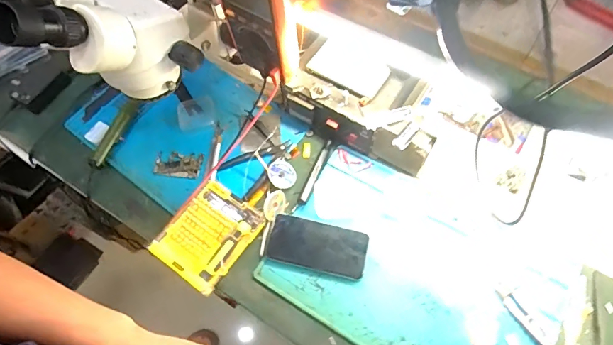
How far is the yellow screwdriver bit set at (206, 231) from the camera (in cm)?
58.5
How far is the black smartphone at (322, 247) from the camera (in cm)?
58.3
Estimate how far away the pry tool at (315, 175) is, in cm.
63.5
